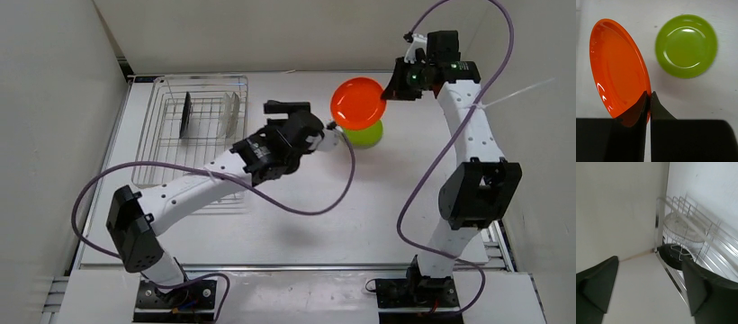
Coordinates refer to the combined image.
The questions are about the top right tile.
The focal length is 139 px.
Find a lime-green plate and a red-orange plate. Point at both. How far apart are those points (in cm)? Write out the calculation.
Lime-green plate: pixel (686, 45), depth: about 34.4 cm
Red-orange plate: pixel (618, 68), depth: about 20.6 cm
Difference in the image plane: about 14.7 cm
Depth difference = 34.4 - 20.6 = 13.8 cm
Distance = sqrt(difference in the image plane^2 + depth difference^2) = sqrt(14.7^2 + 13.8^2) = 20.2 cm
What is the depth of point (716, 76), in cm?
33.2
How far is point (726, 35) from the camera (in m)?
0.313
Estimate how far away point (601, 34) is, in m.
0.200
